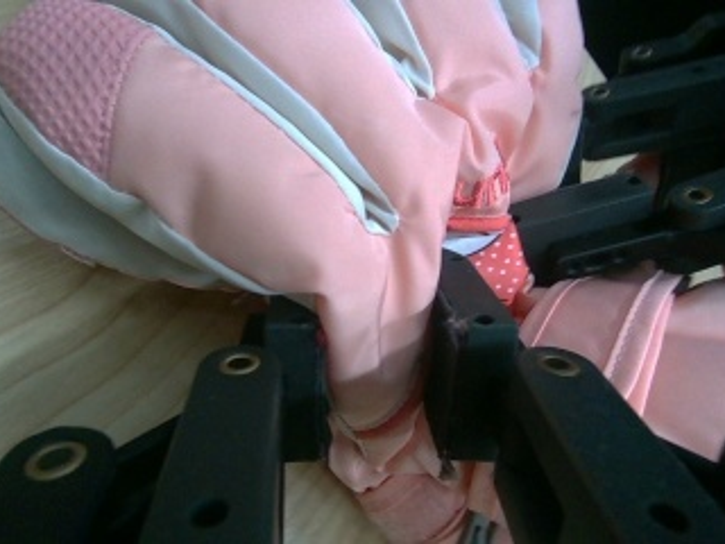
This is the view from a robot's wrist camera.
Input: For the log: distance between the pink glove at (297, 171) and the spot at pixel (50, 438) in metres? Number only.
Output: 0.047
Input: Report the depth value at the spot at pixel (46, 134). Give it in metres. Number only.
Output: 0.062
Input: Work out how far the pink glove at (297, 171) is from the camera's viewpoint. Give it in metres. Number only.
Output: 0.070
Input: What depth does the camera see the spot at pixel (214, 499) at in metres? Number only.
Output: 0.048
